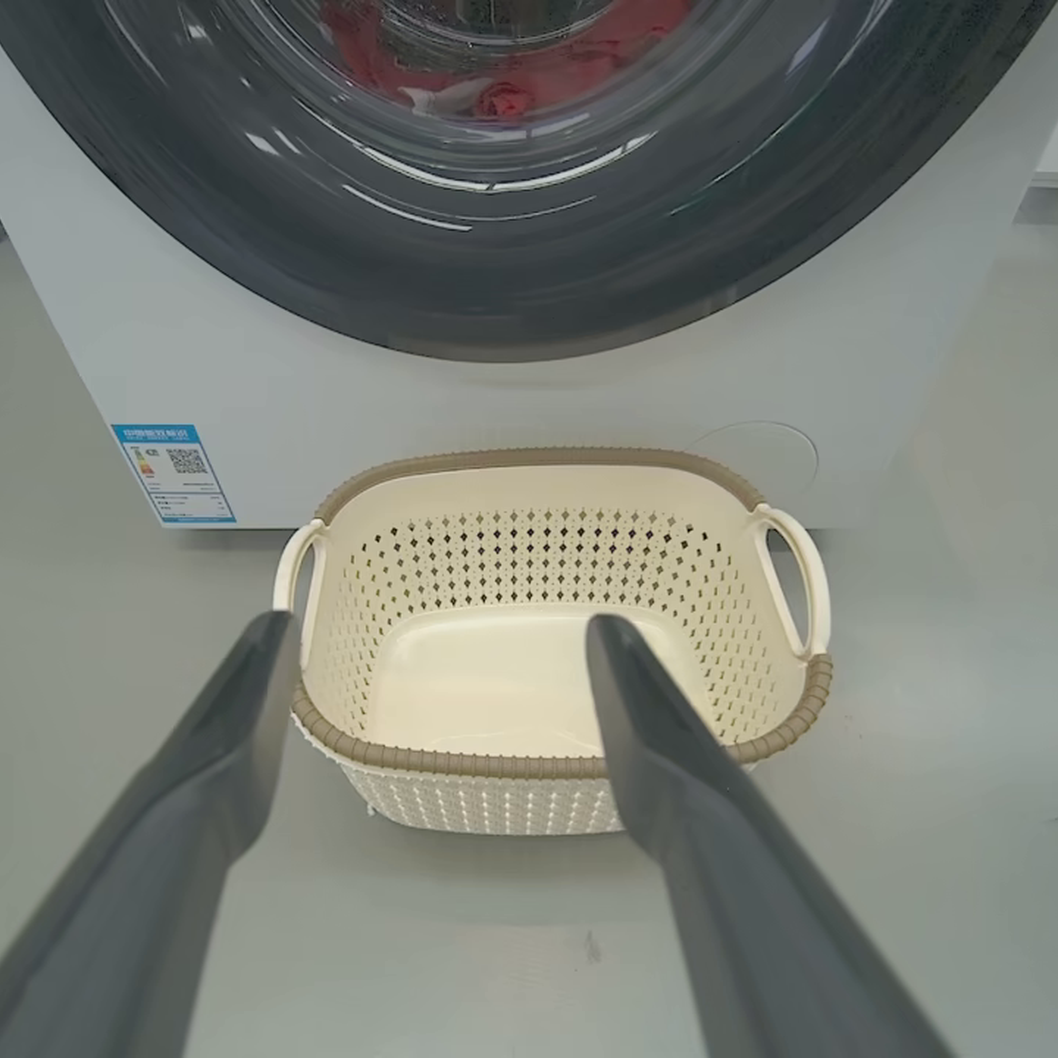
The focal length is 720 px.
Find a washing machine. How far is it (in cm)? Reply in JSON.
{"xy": [413, 225], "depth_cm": 37.6}
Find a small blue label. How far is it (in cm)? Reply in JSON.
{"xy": [165, 450], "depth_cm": 56.2}
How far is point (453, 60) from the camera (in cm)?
38.8
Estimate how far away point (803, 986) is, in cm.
5.7
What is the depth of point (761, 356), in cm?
46.1
